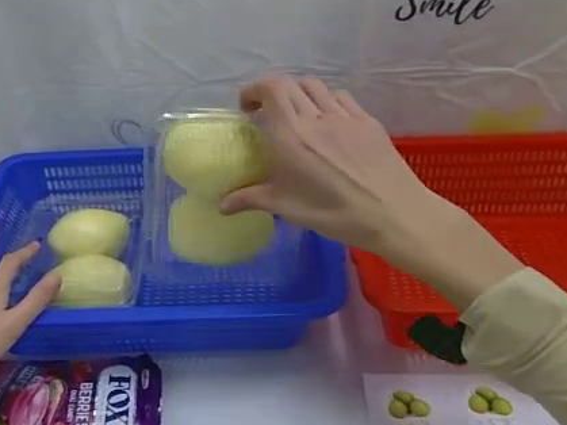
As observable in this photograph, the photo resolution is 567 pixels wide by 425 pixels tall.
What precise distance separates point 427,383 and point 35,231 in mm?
423

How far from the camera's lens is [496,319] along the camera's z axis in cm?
35.1

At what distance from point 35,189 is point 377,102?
0.387 metres

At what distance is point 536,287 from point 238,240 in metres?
0.229

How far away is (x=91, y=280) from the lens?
57.3cm

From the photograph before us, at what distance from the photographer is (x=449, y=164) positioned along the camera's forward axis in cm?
74.1

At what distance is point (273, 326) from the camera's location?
577 mm

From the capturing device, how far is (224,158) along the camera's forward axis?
45.0cm

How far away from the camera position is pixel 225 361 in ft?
1.883

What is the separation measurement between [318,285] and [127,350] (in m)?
0.188

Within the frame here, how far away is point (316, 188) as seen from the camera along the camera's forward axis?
400mm

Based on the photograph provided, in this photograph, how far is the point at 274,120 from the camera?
40.6 centimetres

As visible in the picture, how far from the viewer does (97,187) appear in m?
0.705

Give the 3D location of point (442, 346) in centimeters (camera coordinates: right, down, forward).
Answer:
(10.4, 10.0, 43.3)

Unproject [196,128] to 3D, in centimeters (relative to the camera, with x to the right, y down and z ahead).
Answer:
(-6.1, -6.5, 44.5)

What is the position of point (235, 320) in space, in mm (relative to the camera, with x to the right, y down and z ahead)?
(-44, 110, 573)
